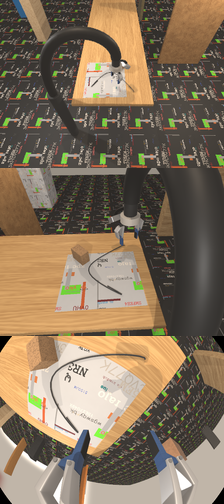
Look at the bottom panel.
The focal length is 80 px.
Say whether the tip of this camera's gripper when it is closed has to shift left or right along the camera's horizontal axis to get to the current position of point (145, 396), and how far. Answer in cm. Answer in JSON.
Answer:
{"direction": "right", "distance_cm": 8.6}

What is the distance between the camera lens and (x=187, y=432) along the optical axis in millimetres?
1340

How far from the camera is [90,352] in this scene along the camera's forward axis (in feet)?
0.450

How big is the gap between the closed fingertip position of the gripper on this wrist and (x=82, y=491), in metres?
2.273

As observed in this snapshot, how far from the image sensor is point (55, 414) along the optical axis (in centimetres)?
23.2

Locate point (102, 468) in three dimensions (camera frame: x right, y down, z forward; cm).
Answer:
(-29.6, 144.0, 210.8)

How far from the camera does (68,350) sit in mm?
126

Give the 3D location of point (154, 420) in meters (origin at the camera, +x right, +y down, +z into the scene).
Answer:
(0.654, 0.013, 1.121)

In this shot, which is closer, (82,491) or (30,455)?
(30,455)

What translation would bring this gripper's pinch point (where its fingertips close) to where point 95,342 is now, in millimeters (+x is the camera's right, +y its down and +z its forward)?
(-45, -196, 27)

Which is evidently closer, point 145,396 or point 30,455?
point 145,396

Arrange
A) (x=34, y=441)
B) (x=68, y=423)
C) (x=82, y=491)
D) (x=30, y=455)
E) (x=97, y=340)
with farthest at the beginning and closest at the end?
1. (x=82, y=491)
2. (x=34, y=441)
3. (x=30, y=455)
4. (x=68, y=423)
5. (x=97, y=340)

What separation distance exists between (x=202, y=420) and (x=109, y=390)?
2.523 meters

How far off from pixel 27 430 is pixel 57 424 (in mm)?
2211

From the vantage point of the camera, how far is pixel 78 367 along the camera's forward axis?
0.156 m

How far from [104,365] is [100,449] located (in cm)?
31.4

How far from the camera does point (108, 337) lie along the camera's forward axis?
0.380 feet

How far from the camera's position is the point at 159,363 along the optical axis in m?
0.148

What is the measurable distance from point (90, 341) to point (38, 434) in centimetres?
207.7

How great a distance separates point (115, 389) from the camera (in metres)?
0.195

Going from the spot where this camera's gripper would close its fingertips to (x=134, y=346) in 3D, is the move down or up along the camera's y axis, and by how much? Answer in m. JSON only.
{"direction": "up", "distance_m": 0.190}

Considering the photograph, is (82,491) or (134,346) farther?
(82,491)

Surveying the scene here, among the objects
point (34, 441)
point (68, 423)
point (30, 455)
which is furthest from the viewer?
point (34, 441)

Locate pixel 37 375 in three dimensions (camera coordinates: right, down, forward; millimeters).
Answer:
(-227, -138, 147)

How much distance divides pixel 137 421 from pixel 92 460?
147.0 centimetres

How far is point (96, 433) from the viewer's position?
281 mm

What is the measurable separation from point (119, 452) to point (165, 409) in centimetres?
116.7
